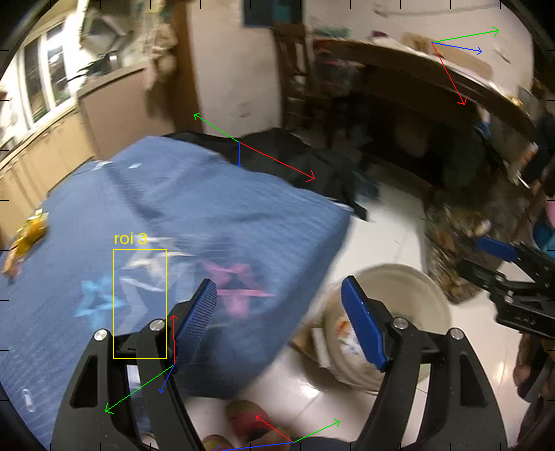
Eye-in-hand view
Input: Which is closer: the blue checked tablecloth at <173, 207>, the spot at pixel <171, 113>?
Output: The blue checked tablecloth at <173, 207>.
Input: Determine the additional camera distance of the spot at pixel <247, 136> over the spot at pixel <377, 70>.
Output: About 23.4in.
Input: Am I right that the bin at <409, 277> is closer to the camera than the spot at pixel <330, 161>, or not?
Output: Yep.
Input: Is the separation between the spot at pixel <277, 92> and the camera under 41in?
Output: Nope.
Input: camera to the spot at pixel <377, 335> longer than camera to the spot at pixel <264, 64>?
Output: Nope.
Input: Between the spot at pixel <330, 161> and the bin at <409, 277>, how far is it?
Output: About 26.8in.
